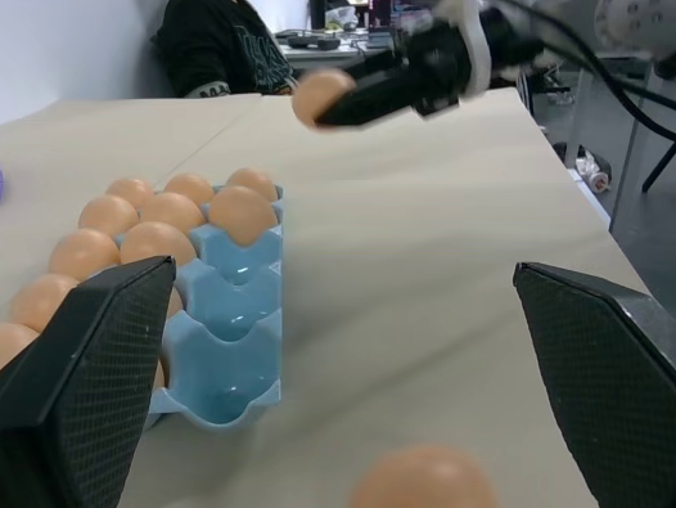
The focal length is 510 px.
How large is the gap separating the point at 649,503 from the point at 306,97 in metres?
0.268

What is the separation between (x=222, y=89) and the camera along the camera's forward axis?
113.2cm

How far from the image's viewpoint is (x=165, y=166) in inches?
21.85

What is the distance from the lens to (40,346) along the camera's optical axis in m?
0.065

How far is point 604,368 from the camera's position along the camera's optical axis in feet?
0.252

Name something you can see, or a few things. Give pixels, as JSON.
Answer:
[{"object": "egg carton", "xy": [219, 333]}, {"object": "table", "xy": [413, 268]}, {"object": "seated person", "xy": [213, 25]}]

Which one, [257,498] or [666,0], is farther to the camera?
[666,0]

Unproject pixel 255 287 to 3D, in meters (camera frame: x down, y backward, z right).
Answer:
(0.017, -0.262, -0.043)

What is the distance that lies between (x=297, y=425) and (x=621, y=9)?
30.3 cm

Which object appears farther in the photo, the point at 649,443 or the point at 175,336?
the point at 175,336

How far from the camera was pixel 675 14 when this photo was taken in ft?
1.013

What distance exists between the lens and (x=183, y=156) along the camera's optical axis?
587mm

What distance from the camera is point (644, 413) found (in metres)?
0.069

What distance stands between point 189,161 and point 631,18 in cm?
43.1

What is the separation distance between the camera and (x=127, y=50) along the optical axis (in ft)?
3.225

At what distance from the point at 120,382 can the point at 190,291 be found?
0.186 metres

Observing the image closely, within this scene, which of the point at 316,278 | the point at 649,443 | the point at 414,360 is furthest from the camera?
the point at 316,278

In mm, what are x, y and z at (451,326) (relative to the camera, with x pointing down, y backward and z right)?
(38, -273, 60)
